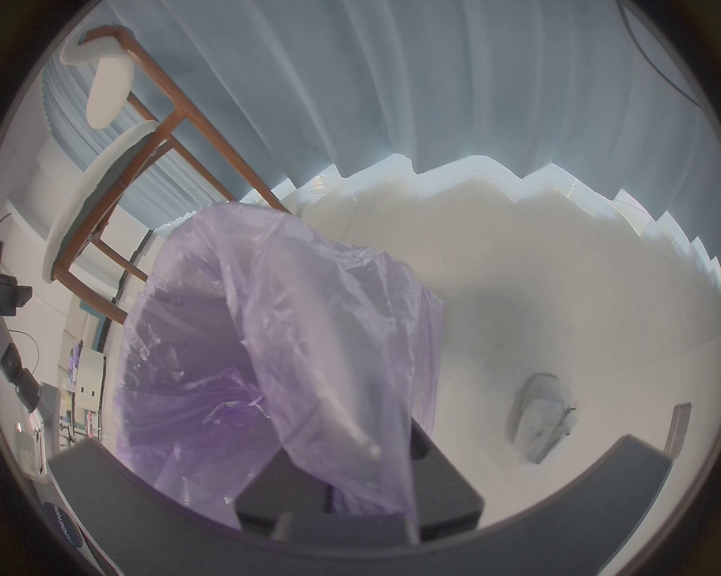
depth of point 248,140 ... 18.1 in.
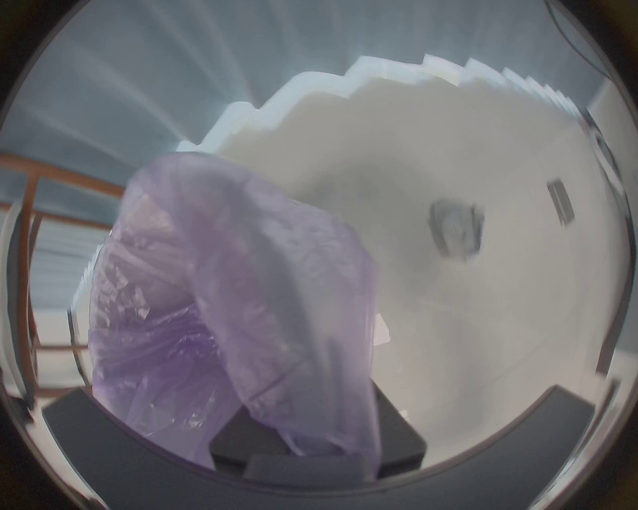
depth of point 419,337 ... 9.9 in.
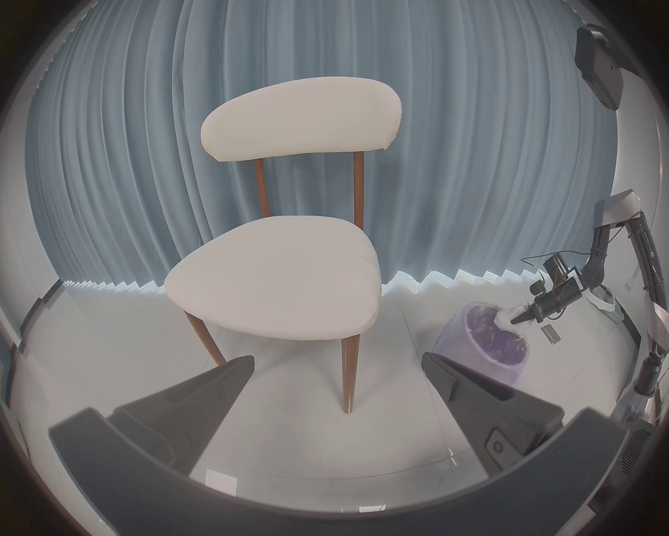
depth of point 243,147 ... 14.6 in.
